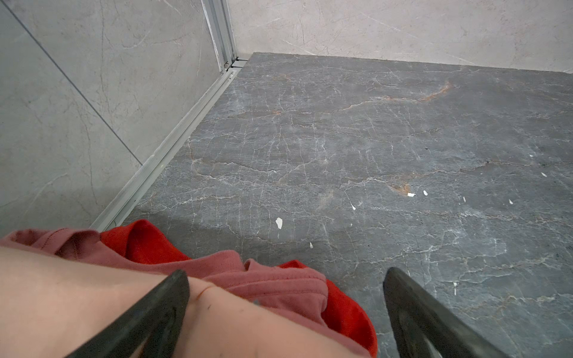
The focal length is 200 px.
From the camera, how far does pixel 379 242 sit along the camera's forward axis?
16.7 centimetres

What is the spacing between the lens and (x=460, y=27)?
322mm

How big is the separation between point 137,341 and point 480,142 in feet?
1.06

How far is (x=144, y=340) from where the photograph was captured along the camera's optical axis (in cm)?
6.7

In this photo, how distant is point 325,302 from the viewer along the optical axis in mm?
123

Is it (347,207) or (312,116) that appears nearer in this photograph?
(347,207)

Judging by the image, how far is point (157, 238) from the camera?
0.561 feet

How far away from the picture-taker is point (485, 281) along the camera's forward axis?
0.15 m

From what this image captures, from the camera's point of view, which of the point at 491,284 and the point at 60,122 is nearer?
the point at 491,284

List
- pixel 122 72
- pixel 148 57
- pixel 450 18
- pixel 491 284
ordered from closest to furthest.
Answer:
1. pixel 491 284
2. pixel 122 72
3. pixel 148 57
4. pixel 450 18

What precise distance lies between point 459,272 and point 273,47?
1.438 feet

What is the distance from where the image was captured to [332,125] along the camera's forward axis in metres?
0.26

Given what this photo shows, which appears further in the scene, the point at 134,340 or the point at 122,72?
the point at 122,72

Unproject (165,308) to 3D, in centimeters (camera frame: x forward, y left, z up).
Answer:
(7.6, 4.6, -4.9)

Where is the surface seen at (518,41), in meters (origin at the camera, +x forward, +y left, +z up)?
(0.317, -0.368, 0.192)

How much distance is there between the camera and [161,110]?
1.043 ft

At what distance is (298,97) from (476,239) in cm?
24.9

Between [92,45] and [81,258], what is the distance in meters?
0.21

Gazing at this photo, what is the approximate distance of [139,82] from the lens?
0.911 ft

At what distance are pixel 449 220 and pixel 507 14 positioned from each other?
0.34 metres

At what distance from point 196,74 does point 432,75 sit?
0.41m

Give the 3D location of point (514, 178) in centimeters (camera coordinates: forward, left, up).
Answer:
(19.7, -22.4, -0.7)

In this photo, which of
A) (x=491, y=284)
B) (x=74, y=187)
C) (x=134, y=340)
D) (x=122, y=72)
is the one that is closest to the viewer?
(x=134, y=340)
